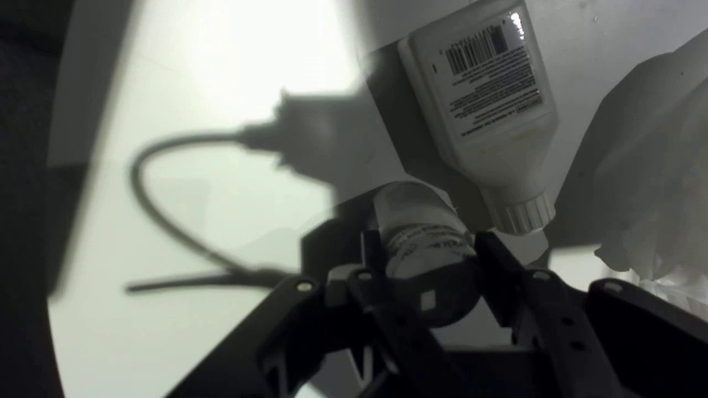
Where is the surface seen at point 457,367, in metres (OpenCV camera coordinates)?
(0.020, 0.033, 0.079)

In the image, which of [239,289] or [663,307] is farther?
[239,289]

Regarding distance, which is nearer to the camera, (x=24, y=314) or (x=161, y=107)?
(x=161, y=107)

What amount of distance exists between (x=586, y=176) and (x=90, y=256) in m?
0.29

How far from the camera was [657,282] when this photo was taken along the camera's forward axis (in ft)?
0.66

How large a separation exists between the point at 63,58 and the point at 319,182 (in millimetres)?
142

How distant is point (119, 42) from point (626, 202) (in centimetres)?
29.6

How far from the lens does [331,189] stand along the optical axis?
0.758 ft

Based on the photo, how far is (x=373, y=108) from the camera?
221 mm

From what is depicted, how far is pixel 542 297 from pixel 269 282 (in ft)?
0.55

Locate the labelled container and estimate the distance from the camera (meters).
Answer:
(417, 221), 0.175 meters

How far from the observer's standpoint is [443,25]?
180 millimetres

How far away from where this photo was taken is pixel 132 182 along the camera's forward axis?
0.729 ft

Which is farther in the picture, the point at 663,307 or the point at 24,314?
the point at 24,314

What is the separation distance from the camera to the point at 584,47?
221mm

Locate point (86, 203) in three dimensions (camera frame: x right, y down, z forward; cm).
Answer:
(-14.8, 0.1, 22.3)

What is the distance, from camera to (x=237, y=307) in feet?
0.81

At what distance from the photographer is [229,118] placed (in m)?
0.22
